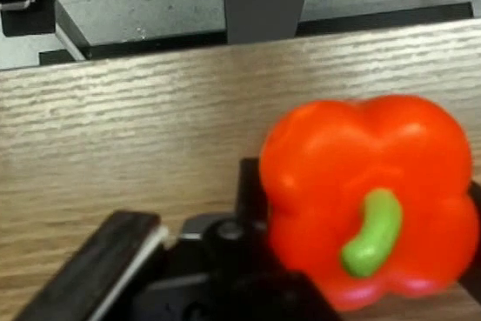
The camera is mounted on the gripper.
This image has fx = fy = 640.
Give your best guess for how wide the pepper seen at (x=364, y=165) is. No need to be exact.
4 centimetres
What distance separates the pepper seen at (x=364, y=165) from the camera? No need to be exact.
13 centimetres
